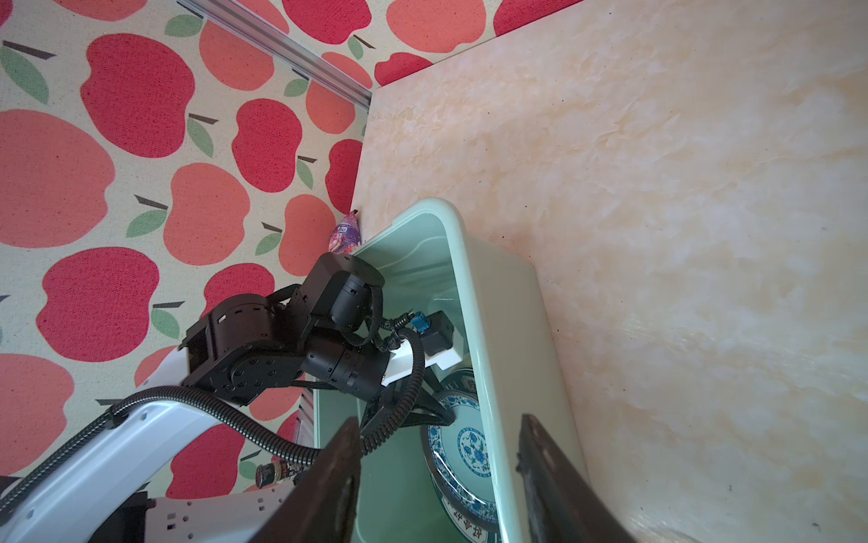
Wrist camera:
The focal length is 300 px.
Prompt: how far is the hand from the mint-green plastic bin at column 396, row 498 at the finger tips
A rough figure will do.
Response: 38 cm, roughly.

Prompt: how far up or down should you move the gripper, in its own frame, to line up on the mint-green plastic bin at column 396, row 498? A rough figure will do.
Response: The gripper should go 34 cm down.

